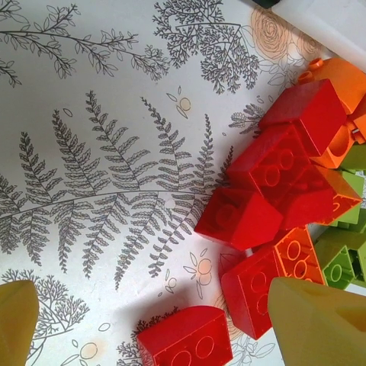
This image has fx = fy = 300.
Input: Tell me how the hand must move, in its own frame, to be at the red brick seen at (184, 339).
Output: 17 mm right, 67 mm down and 33 mm forward
